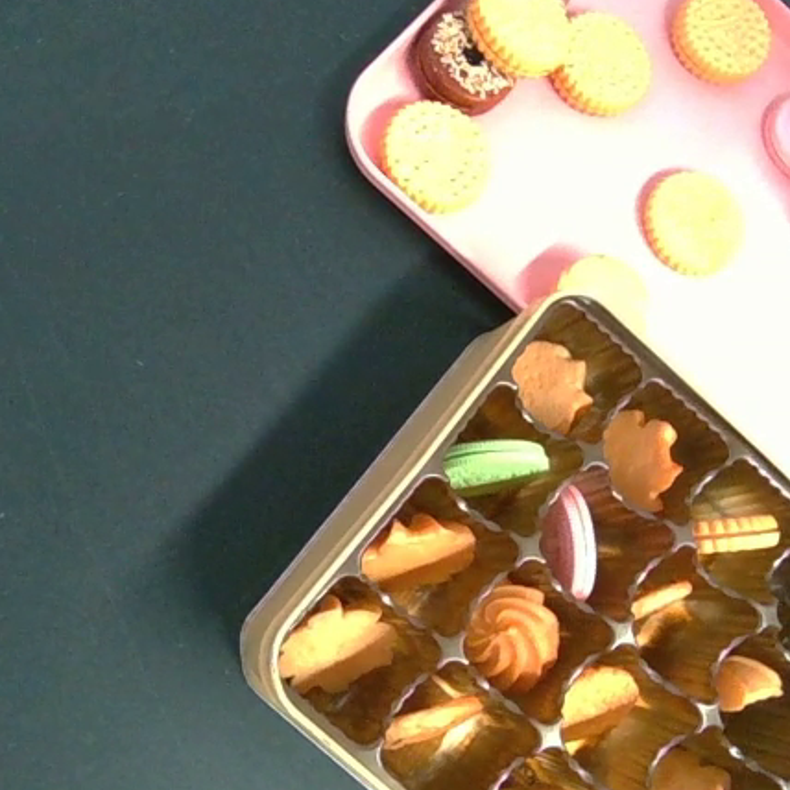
If the camera swivels sideways, in which direction, right or left, does the mostly compartmented tin at (547, 706) get centred before it is lost?
Answer:
Right.
If each half of the frame held a separate inventory, which half's inventory, right or left, would be missing the orange cookie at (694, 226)?
Answer:
Left.
Which vertical edge of the frame is the closest one to the orange cookie, left or right?
Answer:
Right.
